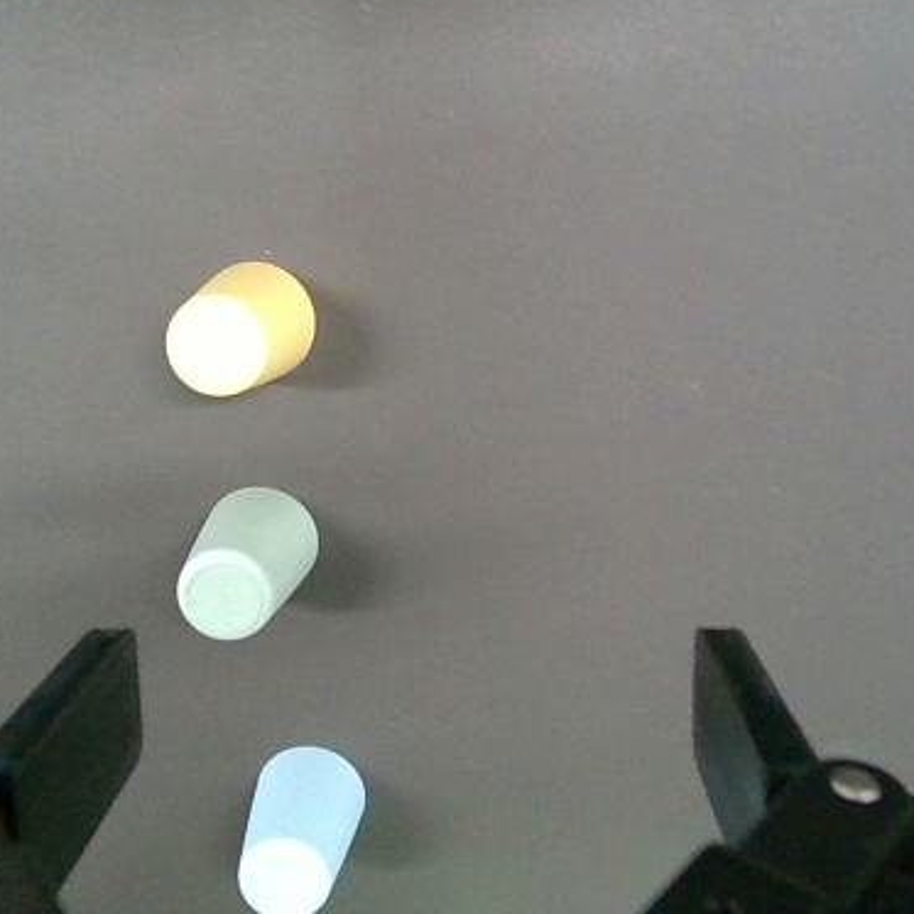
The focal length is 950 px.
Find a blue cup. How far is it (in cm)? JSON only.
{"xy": [302, 831], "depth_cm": 58.0}
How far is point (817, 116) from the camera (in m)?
0.565
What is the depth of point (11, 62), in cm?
57.6
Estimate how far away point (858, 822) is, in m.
0.098
